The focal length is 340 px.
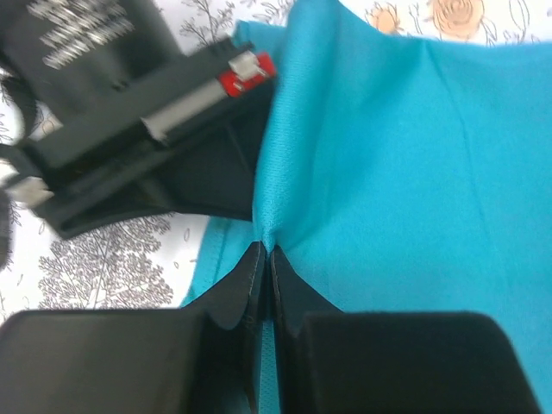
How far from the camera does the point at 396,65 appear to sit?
0.571 ft

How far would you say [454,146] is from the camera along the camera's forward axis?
173 mm

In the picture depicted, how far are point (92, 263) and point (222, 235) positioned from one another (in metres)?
0.086

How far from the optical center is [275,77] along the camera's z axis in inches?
4.95

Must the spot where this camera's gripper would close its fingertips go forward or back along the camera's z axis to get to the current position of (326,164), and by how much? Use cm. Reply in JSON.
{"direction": "forward", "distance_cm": 2.3}

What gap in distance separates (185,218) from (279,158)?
0.276 ft

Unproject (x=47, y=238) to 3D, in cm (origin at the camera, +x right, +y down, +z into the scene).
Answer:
(-14.1, 1.8, 21.3)

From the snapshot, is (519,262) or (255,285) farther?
(519,262)

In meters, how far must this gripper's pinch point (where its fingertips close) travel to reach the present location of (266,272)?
0.037

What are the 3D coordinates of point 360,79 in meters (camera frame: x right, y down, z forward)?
(0.047, -0.067, 0.173)

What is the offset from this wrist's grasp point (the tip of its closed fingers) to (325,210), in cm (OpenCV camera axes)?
(3.0, -1.8, 2.5)

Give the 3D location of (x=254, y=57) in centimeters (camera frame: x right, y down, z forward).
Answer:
(-0.5, -5.3, 11.7)

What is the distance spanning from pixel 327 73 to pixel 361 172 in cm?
5.2

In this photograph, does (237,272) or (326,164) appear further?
(326,164)

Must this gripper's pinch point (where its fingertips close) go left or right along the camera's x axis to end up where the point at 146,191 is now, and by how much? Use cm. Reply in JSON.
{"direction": "left", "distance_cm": 4.6}

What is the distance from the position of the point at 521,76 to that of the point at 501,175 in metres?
0.050

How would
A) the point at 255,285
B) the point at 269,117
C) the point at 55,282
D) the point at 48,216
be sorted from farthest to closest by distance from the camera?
1. the point at 55,282
2. the point at 269,117
3. the point at 48,216
4. the point at 255,285

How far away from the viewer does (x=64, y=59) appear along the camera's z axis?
0.107 meters

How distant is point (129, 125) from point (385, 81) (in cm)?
13.0

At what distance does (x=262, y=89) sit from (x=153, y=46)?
0.041 metres

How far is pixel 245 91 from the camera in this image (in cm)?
12.0

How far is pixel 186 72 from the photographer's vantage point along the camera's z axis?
0.111m

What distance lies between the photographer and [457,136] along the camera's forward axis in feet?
0.567

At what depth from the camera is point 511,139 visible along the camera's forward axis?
0.169 m

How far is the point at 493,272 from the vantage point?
0.170 m

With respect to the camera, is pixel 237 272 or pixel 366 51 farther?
pixel 366 51

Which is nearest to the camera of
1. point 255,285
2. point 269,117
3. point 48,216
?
point 255,285
